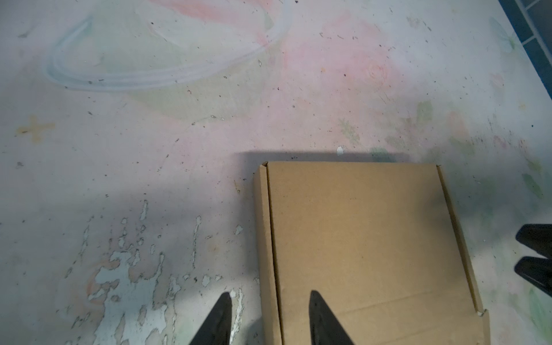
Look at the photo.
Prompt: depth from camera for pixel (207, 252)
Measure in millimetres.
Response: 175

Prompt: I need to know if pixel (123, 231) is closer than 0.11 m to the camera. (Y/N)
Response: N

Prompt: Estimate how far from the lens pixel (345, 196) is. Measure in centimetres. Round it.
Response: 17

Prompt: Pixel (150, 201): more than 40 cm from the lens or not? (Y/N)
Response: N

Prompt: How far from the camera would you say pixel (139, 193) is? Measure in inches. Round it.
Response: 7

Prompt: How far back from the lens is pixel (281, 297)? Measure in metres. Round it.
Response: 0.14

